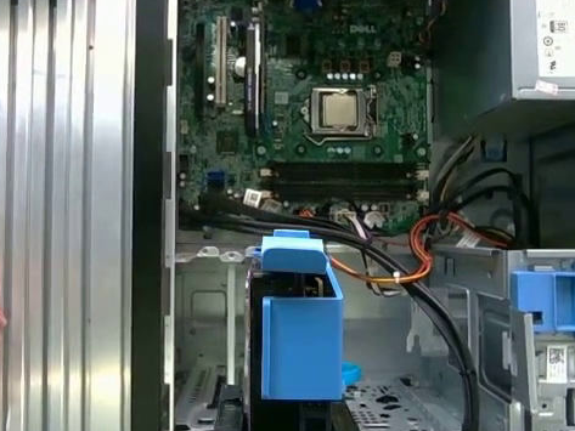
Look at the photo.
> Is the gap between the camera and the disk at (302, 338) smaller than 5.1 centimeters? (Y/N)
N.
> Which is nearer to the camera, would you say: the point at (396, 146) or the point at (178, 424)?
point at (178, 424)
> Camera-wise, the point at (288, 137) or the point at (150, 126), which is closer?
point at (150, 126)
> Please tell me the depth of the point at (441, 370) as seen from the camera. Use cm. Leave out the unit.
44.9
